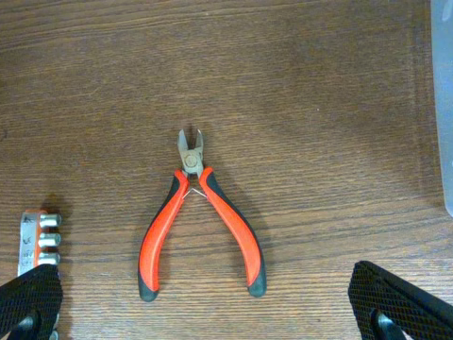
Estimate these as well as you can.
- the small orange-and-metal bit holder @ column 40, row 240 left or right of hand: left
- gripper advance to level with the small orange-and-metal bit holder @ column 40, row 240: 8 cm
